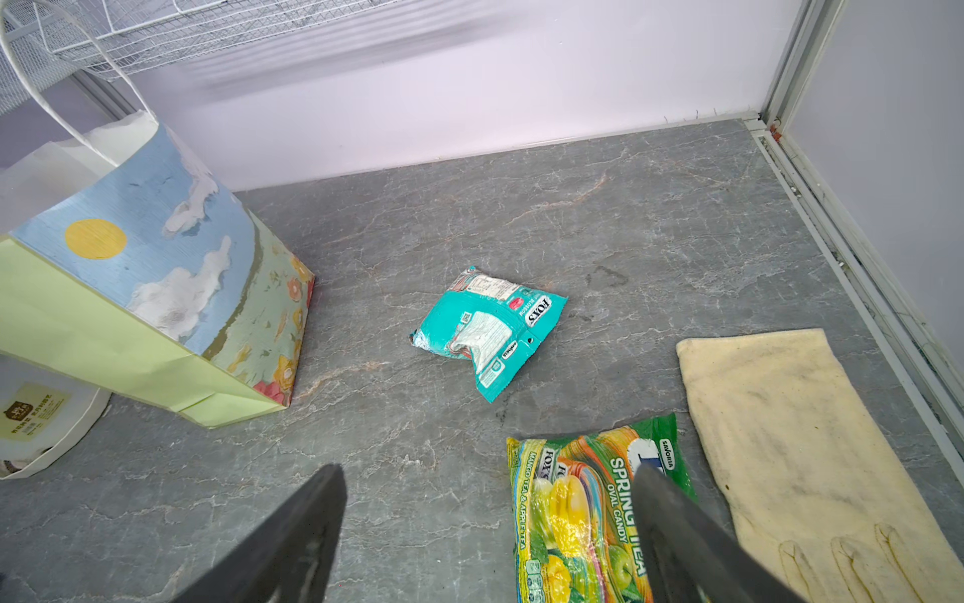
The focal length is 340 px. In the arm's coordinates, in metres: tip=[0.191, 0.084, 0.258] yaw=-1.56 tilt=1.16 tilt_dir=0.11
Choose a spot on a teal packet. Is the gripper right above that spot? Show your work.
Teal packet: at (490, 321)
Where the gripper would land: (551, 547)
Offset right in the picture: about -0.036 m
Offset up in the picture: about 0.180 m
Picture right, in the arm's axes = (cos(yaw), sin(yaw)) = (cos(-1.56), sin(-1.56)) = (0.011, -1.000)
Picture up, in the arm's axes = (-sin(yaw), cos(yaw)) = (1.000, 0.011)
Move = offset right * picture right + offset up * picture up = -0.036 * (0.011, -1.000) + 0.180 * (1.000, 0.011) = (0.180, 0.038) m
Goal = tip + move = (0.191, 0.084) + (0.180, 0.038) = (0.371, 0.122) m
Length of the move = sqrt(0.180^2 + 0.038^2) = 0.184 m
Lined up (within 0.02 m)? 0.184 >= 0.02, so no
